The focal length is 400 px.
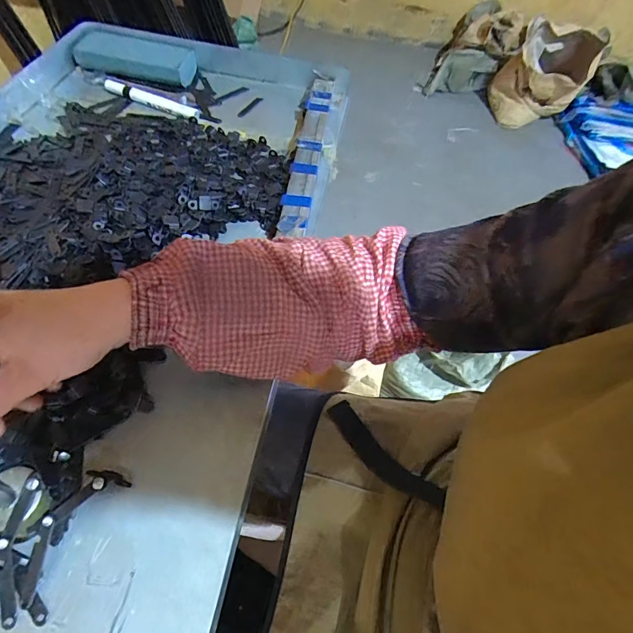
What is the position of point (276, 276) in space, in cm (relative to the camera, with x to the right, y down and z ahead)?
(-3.0, -3.0, 29.9)

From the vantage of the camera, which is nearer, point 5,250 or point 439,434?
point 5,250

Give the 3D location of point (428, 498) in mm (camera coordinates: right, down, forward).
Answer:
(116, 188, 414)

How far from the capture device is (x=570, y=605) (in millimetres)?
191

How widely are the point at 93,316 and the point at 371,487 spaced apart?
0.382 m

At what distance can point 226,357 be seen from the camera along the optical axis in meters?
0.299

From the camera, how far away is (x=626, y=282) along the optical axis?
7.87 inches

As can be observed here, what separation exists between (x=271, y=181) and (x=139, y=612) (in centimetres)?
41.3

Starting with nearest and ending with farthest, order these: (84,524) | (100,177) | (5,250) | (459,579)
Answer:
(459,579) → (84,524) → (5,250) → (100,177)

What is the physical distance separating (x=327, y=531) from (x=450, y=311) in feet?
1.172

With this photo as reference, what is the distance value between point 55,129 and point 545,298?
0.570 m

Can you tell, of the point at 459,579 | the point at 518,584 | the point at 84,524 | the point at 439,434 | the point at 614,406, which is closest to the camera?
the point at 614,406

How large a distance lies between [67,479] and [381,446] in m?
0.333

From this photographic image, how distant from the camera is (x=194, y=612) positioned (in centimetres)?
25.7

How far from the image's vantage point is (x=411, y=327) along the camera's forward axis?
0.334 m

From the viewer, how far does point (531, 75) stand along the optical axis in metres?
1.829

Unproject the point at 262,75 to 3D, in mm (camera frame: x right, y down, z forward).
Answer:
(-79, -354, 587)

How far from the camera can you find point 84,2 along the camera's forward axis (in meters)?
1.263

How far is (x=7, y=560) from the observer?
257 millimetres

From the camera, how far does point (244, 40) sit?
5.110 feet

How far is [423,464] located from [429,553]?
0.317ft

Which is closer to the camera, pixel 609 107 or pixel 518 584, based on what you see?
pixel 518 584

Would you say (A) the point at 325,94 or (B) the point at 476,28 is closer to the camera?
(A) the point at 325,94
